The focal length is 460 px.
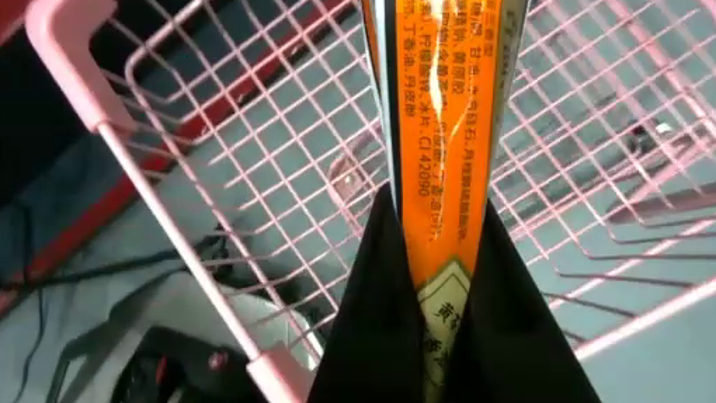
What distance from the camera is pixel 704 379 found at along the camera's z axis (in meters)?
0.905

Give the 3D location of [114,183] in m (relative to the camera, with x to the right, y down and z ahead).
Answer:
(-0.510, -0.036, 1.002)

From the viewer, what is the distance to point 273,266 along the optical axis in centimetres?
102.6

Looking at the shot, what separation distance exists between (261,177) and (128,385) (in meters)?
0.462

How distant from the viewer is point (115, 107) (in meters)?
0.292

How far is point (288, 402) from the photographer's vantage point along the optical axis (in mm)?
256

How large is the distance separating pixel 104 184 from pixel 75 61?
0.801m

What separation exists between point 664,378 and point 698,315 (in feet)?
0.484

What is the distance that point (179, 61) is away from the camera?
36.92 inches

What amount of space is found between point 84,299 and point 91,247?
0.431ft

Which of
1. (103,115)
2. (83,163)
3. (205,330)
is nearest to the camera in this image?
(103,115)

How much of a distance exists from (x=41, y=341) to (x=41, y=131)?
60.1 cm

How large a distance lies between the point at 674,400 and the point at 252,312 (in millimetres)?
867

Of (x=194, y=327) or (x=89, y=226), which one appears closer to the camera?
(x=194, y=327)

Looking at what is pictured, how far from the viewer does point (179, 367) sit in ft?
2.588

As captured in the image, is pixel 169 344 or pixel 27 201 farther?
pixel 27 201

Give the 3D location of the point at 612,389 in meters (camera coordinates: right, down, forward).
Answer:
(0.529, 0.395, 0.931)

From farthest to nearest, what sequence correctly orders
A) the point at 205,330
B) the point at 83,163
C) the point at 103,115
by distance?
the point at 83,163 → the point at 205,330 → the point at 103,115

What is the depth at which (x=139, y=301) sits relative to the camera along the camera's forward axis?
79.8cm

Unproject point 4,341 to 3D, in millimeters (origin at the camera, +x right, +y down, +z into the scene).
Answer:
(-866, 346, 1187)

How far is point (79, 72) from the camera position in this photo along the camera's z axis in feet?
0.936

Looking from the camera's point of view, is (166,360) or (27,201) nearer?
(166,360)

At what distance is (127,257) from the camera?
43.65 inches
